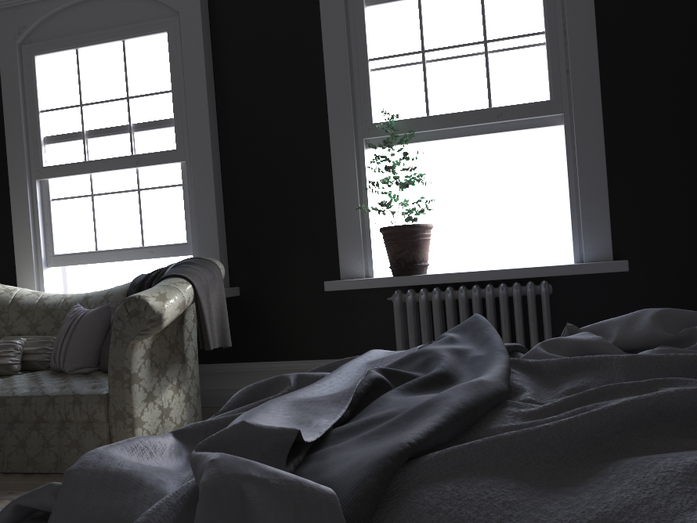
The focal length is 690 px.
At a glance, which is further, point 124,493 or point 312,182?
point 312,182

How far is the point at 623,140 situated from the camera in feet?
15.0

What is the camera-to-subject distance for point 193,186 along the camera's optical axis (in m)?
5.28

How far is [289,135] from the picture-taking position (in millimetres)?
5206

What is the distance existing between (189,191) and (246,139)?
58cm

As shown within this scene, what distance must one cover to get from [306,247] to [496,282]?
141 cm

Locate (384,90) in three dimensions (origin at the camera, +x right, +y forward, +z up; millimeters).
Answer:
(252, 4914, 1207)

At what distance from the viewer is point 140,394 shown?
376cm

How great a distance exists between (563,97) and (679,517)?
4.07 meters

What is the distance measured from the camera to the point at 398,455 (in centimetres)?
101

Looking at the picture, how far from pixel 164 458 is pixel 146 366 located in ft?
8.72

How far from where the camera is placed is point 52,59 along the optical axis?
567cm

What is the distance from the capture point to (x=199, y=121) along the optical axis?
207 inches

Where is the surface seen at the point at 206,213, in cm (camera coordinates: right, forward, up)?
(-107, 525, 36)

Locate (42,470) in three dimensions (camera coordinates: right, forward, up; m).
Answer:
(-1.67, 3.80, -1.14)

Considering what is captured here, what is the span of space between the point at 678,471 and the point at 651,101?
4085 mm

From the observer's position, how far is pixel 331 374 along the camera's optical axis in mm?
1939

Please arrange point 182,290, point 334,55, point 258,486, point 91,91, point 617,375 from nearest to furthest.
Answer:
point 258,486 → point 617,375 → point 182,290 → point 334,55 → point 91,91

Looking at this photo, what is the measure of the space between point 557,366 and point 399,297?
2.89 metres

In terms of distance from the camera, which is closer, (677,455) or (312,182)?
(677,455)

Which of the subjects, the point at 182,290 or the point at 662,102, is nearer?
the point at 182,290

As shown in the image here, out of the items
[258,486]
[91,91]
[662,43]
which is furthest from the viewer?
[91,91]

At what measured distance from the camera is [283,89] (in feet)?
17.1
